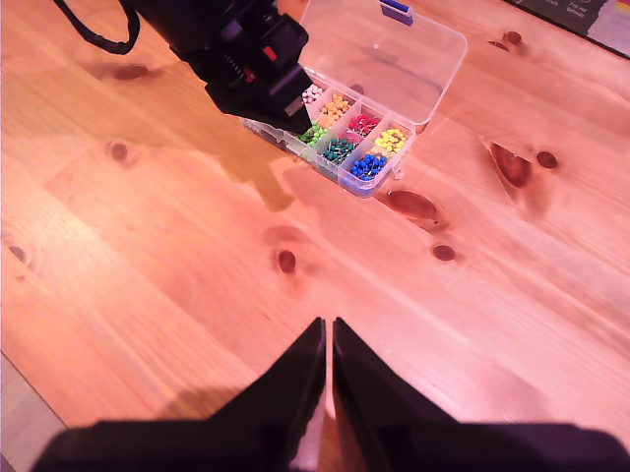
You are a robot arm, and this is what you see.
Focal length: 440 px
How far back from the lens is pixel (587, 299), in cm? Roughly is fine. 27 centimetres.
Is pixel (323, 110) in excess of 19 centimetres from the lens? Yes.
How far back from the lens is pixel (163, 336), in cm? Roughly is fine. 27 centimetres.
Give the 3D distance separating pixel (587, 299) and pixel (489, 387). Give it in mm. 84 millimetres.
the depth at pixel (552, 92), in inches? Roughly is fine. 14 inches.
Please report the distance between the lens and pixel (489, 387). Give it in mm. 248 millimetres.
